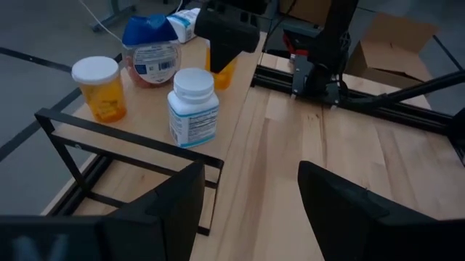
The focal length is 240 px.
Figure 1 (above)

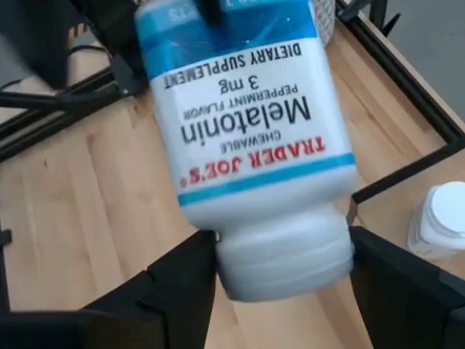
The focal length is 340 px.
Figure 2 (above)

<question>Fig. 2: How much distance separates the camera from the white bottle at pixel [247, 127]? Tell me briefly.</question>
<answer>About 85 mm.</answer>
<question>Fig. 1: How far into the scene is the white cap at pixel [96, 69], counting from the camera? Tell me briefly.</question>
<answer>I'd estimate 247 mm.</answer>
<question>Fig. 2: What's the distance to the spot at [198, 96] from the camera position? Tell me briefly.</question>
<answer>Looks like 86 mm.</answer>
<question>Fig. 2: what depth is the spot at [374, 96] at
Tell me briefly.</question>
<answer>Roughly 546 mm from the viewpoint.</answer>
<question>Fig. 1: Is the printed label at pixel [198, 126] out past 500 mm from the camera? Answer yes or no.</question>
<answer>No.</answer>
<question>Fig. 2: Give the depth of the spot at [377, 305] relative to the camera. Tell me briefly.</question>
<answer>About 82 mm from the camera.</answer>
